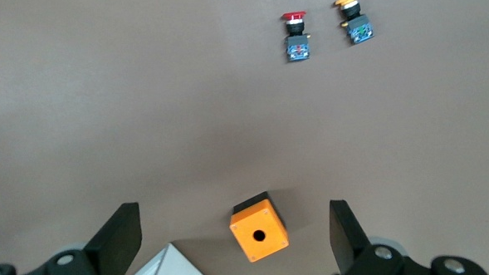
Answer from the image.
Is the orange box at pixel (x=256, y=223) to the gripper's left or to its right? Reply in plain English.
To line up with the orange box at pixel (x=256, y=223), the gripper must shift right.

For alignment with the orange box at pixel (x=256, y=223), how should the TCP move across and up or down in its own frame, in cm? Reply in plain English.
To line the gripper up with the orange box at pixel (x=256, y=223) in its own frame, it should move 2 centimetres right and 20 centimetres down.

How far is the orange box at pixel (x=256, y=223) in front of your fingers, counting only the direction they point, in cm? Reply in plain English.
Measured along the approach axis, the fingertips are short of the orange box at pixel (x=256, y=223) by 34 centimetres.

